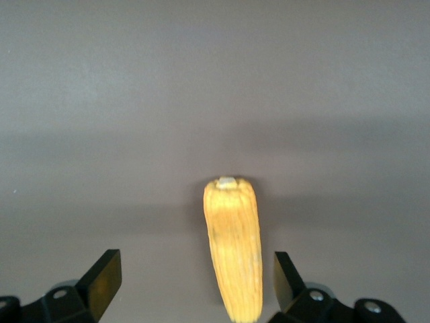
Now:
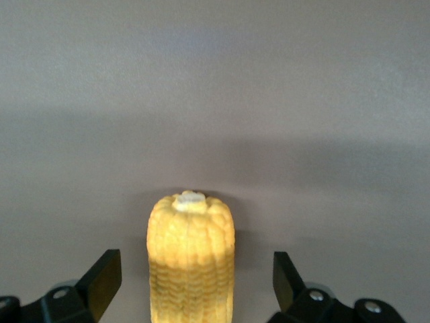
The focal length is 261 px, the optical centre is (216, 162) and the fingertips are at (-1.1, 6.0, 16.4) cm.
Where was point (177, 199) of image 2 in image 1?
[218, 183]
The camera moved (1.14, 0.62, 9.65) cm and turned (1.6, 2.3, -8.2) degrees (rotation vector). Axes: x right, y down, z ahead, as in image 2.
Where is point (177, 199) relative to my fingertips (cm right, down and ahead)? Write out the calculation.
Match in image 1: (218, 183)
Lens distortion: small
Corrected for the turn = (218, 183) rotated by (-1.6, -2.3, 8.2) degrees = (204, 190)
Disparity in x = 204 - 177 = 27 px
Pixels from centre = 204 - 216 = -12 px
Depth = (focal length * move right - pixels from centre * move ahead) / disparity = (261 * 1.14 - (-12) * 9.65) / 27 = (297.54 - (-115.8)) / 27 = 413.34 / 27 = 15.3 cm
Right of the camera = (x - centre x) * depth / focal length = (177 - 216) * 15.3 / 261 = -2.3 cm
Down from the camera = (y - centre y) * depth / focal length = (199 - 162) * 15.3 / 261 = 2.2 cm
Offset = (right, down, depth) - fingertips = (-2.3, 2.2, 15.3) - (-1.1, 6.0, 16.4) = (-1.2, -3.8, -1.1) cm
Between the fingers? no
